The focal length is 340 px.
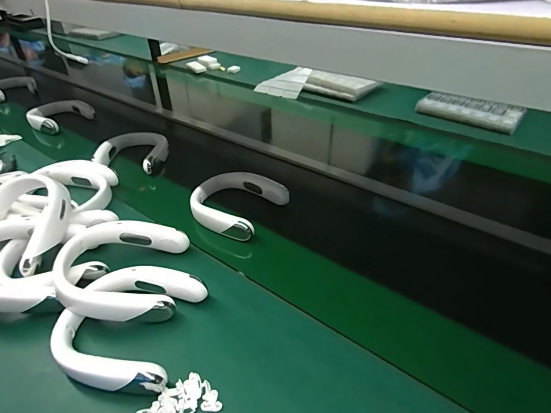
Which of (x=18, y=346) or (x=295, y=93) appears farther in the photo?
(x=295, y=93)

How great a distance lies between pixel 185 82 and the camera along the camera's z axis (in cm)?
208.4

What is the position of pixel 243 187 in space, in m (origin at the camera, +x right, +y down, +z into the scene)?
(-0.090, -0.052, 0.929)

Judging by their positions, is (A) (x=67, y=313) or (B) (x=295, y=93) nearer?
(A) (x=67, y=313)

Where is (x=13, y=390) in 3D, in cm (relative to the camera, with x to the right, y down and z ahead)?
(-37.2, 26.2, 47.7)

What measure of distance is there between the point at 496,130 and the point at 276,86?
0.937 m

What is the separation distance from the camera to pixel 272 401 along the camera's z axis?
469 millimetres

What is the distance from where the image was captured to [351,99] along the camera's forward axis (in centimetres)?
144.4

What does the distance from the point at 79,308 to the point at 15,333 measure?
0.113m

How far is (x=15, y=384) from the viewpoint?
1.587 feet

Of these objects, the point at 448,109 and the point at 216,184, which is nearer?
the point at 216,184

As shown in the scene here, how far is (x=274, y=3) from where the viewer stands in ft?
1.107

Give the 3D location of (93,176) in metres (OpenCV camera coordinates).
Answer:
(-0.487, -0.081, 0.902)

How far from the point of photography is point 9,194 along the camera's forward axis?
699mm

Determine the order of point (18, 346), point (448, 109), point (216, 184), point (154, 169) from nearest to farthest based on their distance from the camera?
point (18, 346)
point (216, 184)
point (154, 169)
point (448, 109)

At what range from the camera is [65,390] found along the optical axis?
482 millimetres

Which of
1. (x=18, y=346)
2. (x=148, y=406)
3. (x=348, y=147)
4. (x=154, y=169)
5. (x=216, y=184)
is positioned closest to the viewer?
(x=148, y=406)

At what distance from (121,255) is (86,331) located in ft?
0.594

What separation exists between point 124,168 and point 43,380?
2.293ft

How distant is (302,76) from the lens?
5.140ft

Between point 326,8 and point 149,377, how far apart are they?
497 mm

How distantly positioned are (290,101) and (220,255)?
3.320ft

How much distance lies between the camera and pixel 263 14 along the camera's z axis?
1.136 ft
